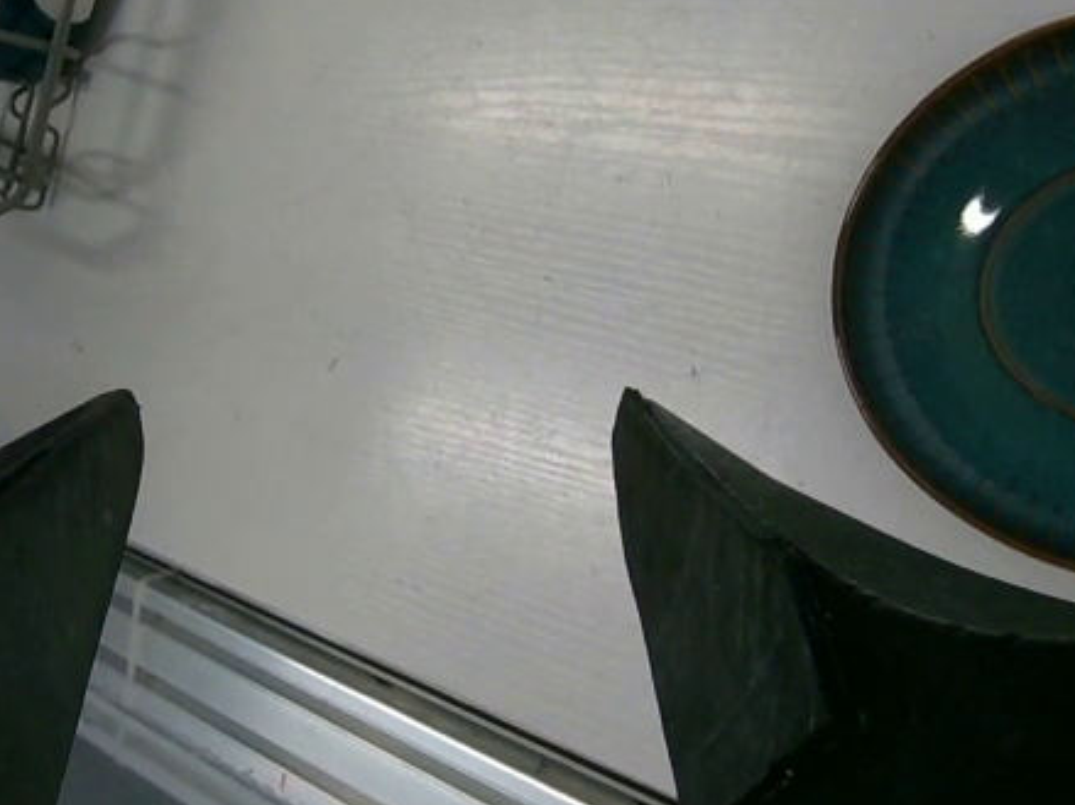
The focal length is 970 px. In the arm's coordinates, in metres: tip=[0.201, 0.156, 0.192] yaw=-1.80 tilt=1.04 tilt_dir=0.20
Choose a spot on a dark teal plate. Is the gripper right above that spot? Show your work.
Dark teal plate: at (1005, 243)
Spot straight below the gripper: (739, 369)
Offset right in the picture ≈ 0.072 m
Offset up in the picture ≈ 0.035 m
Picture right, in the arm's axes = (cos(yaw), sin(yaw)) = (cos(-1.80), sin(-1.80)) = (-0.227, -0.974)
Picture up, in the arm's axes = (-sin(yaw), cos(yaw)) = (0.974, -0.227)
Move = offset right · picture right + offset up · picture up = 0.072 · (-0.227, -0.974) + 0.035 · (0.974, -0.227) = (0.018, -0.078) m
Target = tip + move = (0.201, 0.156) + (0.018, -0.078) = (0.219, 0.078) m
Distance to move = √(0.018² + (-0.078)²) = 0.080 m
Lined up (within 0.02 m)? 0.080 ≥ 0.02, so no
